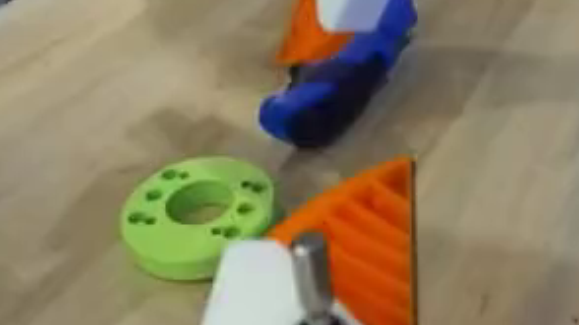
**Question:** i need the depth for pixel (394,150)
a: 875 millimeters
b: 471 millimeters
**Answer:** b

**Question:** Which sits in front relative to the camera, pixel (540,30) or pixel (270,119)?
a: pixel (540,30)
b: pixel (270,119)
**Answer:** b

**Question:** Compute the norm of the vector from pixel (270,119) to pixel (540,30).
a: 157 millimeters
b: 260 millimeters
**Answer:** b

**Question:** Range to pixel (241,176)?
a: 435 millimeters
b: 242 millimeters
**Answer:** a

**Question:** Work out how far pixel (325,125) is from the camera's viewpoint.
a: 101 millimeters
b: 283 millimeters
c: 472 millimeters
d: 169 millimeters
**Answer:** c

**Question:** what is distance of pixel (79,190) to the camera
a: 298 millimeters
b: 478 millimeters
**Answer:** b

